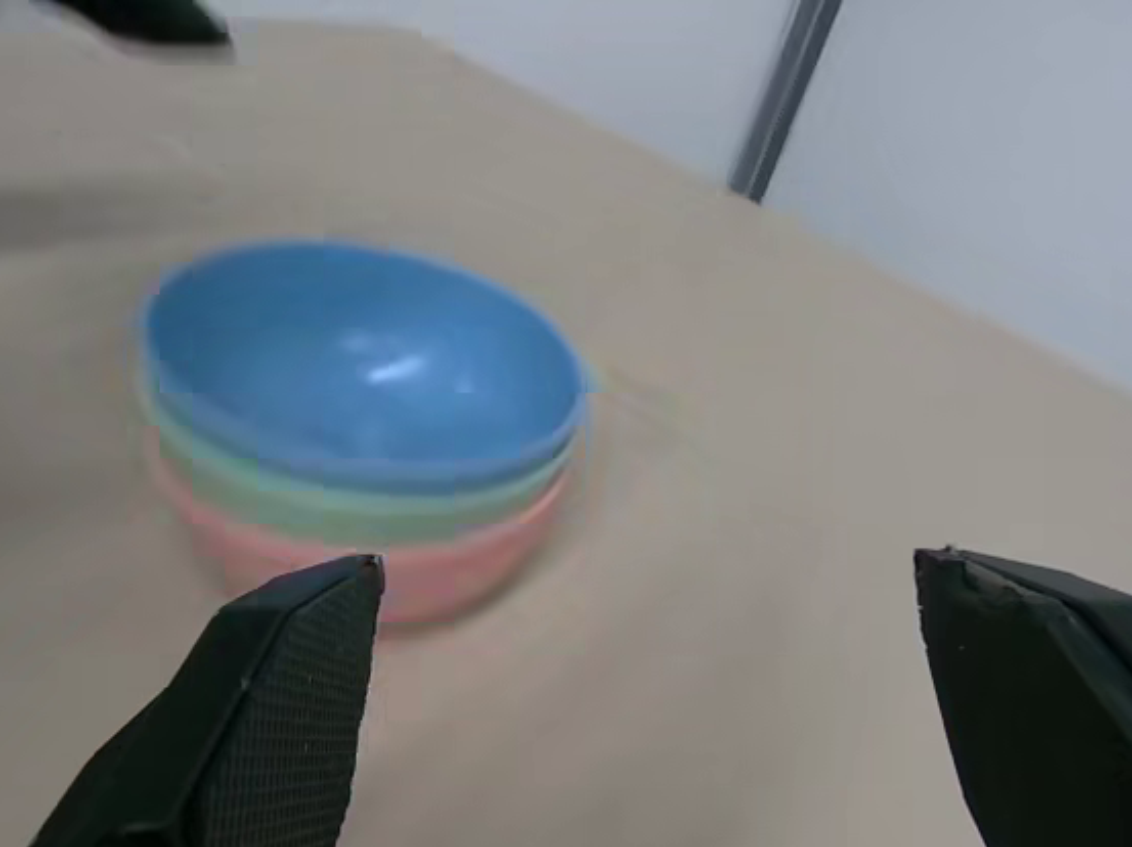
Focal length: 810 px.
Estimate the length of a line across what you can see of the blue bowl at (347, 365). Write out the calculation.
Actual size ≈ 13.0 cm
Edge pixels: (145, 331), (585, 405)
Size in the image = √((585 - 145)² + (405 - 331)²) = 446 px
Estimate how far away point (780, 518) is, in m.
0.364
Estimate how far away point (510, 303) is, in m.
0.294
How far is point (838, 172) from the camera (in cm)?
87.6
